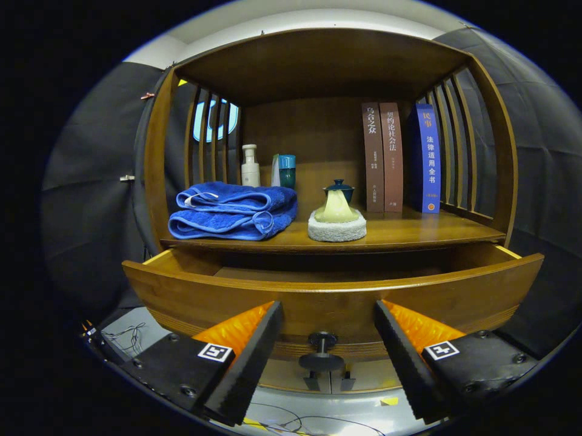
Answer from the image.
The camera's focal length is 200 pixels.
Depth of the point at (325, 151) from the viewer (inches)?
20.0 inches.
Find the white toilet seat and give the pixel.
White toilet seat not found.
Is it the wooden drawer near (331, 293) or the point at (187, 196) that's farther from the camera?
The point at (187, 196).
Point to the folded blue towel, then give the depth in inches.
(233, 212), 10.0 inches
